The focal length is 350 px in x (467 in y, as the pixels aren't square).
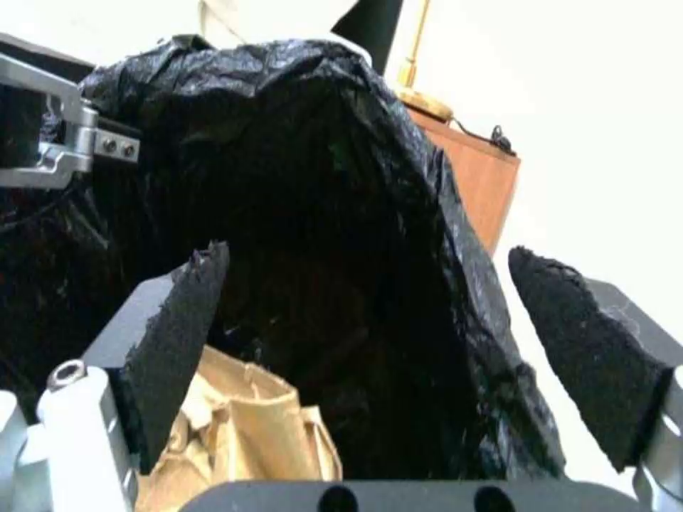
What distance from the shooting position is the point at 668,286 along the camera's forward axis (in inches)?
22.57

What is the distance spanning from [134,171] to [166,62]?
5.6cm

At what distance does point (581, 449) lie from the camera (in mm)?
659

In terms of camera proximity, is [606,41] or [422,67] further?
[422,67]

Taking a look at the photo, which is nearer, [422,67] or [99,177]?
[99,177]

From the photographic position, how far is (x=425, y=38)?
3.276 feet

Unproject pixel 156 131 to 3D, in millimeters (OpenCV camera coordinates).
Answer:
(-118, -58, 220)

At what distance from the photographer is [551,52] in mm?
732

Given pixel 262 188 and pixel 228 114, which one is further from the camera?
pixel 262 188

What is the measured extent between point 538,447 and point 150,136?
25.0 cm

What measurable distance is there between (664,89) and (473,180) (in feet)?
1.054

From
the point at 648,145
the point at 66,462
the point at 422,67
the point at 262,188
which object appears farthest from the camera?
the point at 422,67

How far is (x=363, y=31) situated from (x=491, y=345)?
1055 millimetres

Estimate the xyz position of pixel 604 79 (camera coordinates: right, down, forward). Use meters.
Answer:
(0.496, -0.248, 0.655)

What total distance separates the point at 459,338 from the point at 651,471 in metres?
0.110

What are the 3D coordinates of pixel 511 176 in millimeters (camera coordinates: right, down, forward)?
(363, -125, 741)

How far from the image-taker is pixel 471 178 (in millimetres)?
659

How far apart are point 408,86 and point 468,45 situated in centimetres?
25.9

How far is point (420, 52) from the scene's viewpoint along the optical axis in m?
1.006

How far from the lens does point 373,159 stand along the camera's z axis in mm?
235

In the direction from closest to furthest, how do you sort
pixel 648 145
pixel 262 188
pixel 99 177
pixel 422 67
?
pixel 99 177 < pixel 262 188 < pixel 648 145 < pixel 422 67

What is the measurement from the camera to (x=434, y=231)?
207mm

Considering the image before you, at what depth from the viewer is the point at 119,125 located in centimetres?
20.1
